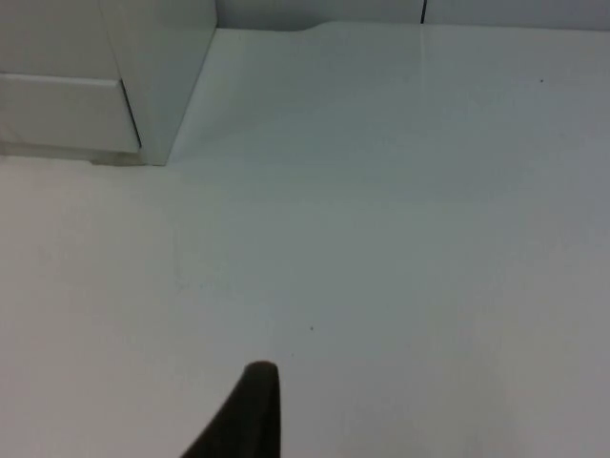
camera range to the surface at (83, 33) (centimeters): 45.4
camera range to the surface at (85, 295) (centimeters): 47.3
camera range to the surface at (111, 429) (centimeters): 40.4
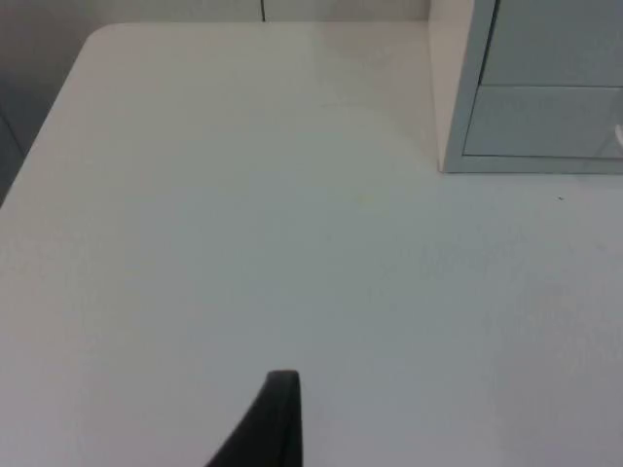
camera range to the surface at (357, 102) (centimeters): 64.0
camera range to the surface at (153, 331) (centimeters): 46.1
camera range to the surface at (64, 24) (centimeters): 76.1
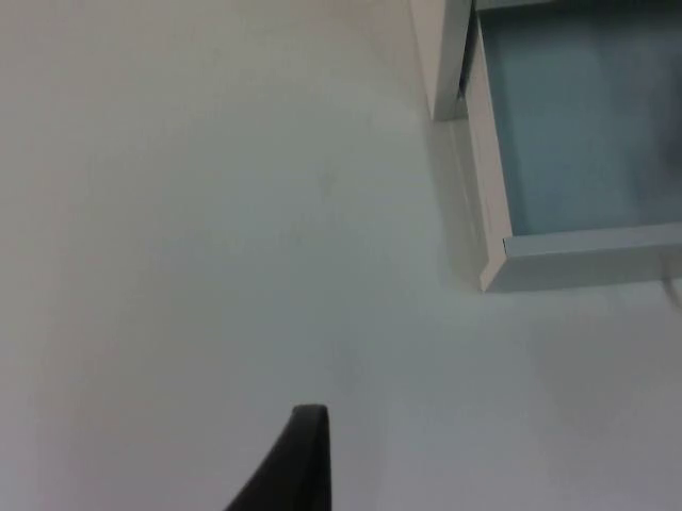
camera range to the surface at (165, 263) (centimeters): 43.5
camera range to the surface at (646, 345) (centimeters): 39.2
camera range to the surface at (406, 336) (centimeters): 40.3
